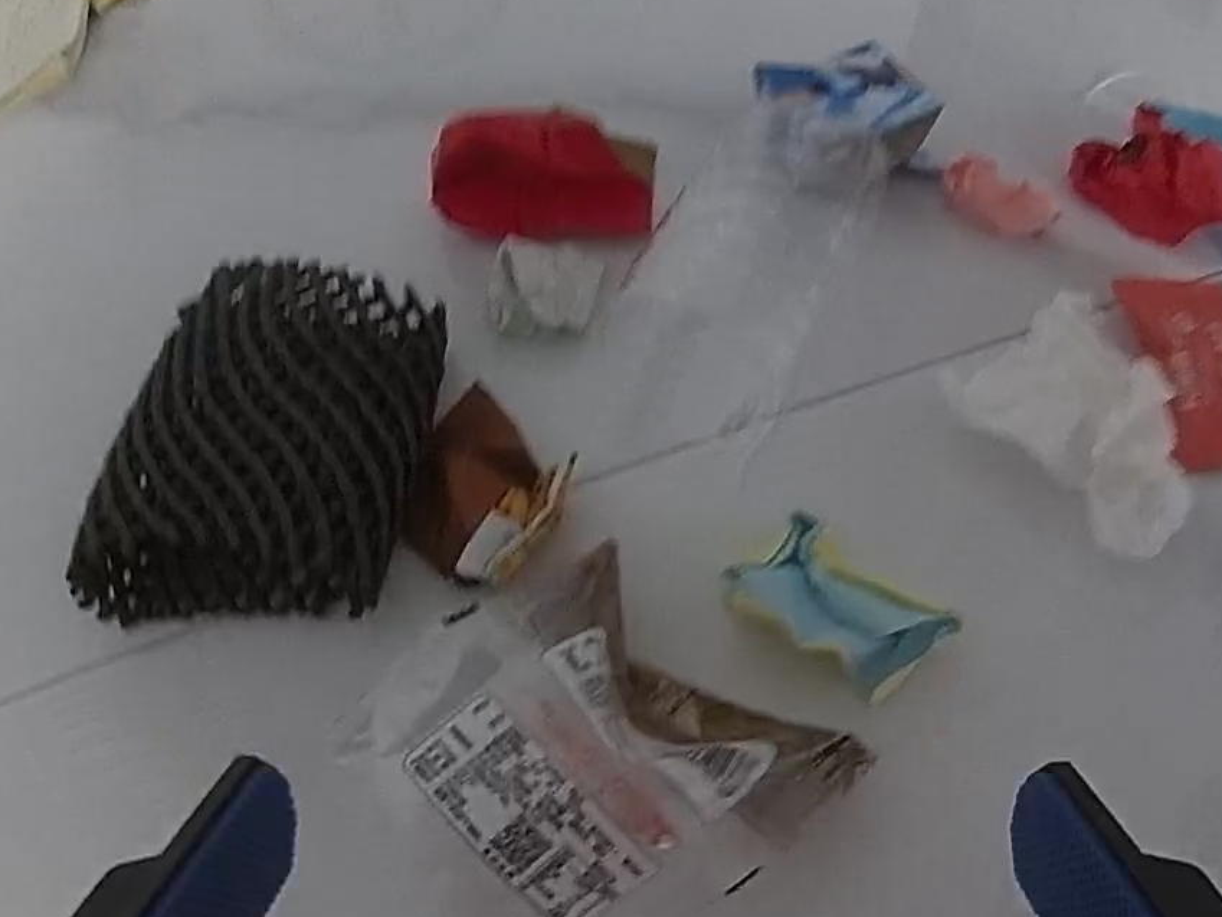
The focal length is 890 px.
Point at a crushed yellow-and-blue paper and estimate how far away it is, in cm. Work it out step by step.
Position in the image: (835, 606)
Endpoints: (764, 555), (917, 663)
Size in the image = sqrt((917 - 764)**2 + (663 - 555)**2) = 187 px
Actual size ~ 5.2 cm
Depth = focal length * actual size / size in the image = 890 * 5.2 / 187 = 24.7 cm
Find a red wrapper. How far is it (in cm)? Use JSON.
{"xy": [539, 173], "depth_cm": 29.9}
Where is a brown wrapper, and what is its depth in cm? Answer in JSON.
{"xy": [741, 750], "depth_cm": 20.4}
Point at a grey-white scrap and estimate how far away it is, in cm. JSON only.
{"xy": [547, 287], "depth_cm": 28.8}
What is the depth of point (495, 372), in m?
0.30
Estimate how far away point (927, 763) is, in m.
0.23
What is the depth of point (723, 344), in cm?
30.2
